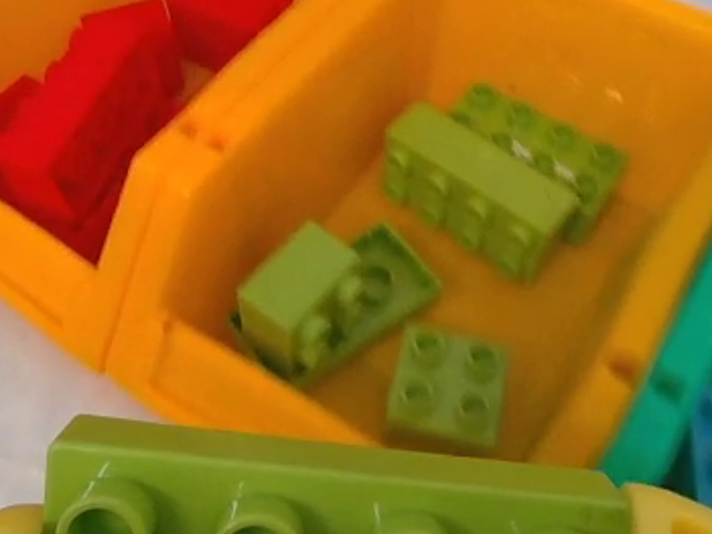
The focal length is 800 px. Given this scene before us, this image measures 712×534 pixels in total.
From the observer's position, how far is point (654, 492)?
8.5cm

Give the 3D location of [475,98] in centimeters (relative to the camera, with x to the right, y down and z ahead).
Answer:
(4.3, -6.1, 28.7)

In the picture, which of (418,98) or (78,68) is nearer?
(78,68)

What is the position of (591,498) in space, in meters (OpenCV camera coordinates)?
(0.023, 0.023, 0.080)

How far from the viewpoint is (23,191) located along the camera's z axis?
24.5 cm

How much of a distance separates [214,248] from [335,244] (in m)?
0.034

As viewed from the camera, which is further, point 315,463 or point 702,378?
point 702,378

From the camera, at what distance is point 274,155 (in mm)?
225

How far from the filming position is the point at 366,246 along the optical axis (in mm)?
266

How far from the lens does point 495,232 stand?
0.263 metres

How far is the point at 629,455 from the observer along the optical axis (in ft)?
0.543

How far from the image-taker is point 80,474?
7.9cm

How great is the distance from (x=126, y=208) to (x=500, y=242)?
0.403ft

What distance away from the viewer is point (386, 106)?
11.04 inches

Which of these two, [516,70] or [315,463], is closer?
[315,463]

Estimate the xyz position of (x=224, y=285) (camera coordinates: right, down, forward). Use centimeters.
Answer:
(-4.0, 0.5, 23.7)

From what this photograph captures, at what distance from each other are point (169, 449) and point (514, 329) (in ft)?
0.651

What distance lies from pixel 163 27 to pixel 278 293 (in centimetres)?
13.3

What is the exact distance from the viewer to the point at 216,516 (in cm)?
7.9

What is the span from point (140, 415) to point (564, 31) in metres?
0.183

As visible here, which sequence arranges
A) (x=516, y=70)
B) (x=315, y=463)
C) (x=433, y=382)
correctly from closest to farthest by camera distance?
1. (x=315, y=463)
2. (x=433, y=382)
3. (x=516, y=70)

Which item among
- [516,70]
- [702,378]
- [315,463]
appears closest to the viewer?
[315,463]
